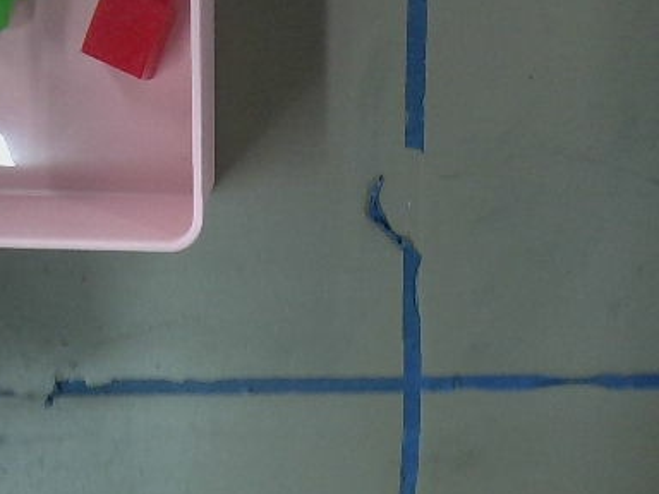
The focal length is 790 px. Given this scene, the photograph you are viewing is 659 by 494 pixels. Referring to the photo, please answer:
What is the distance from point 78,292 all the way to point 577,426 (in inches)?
11.80

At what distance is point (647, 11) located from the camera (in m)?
0.42

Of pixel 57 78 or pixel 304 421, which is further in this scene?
pixel 304 421

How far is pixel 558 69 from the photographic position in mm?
423

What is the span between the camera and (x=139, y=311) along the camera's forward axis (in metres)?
0.45

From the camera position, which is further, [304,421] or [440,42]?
[304,421]

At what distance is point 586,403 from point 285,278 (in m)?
0.19

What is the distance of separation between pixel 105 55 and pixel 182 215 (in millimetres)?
86

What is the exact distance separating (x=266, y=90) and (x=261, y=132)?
2.2cm

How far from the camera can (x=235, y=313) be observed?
1.477 feet

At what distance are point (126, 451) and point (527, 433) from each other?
0.24m

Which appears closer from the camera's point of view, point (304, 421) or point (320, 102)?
point (320, 102)

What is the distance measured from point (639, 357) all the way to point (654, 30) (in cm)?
17.8

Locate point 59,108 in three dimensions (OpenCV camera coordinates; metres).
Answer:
(-0.144, -0.073, 0.426)

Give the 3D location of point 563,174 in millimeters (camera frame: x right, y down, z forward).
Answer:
(126, -39, 433)

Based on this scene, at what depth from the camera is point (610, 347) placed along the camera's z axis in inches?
17.83

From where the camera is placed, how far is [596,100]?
1.396 ft

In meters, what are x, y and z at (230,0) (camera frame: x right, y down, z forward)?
(-0.051, -0.126, 0.418)

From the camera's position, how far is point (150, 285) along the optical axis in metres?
0.45

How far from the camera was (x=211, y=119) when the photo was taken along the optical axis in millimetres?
397

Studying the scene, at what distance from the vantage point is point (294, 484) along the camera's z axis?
0.47 m
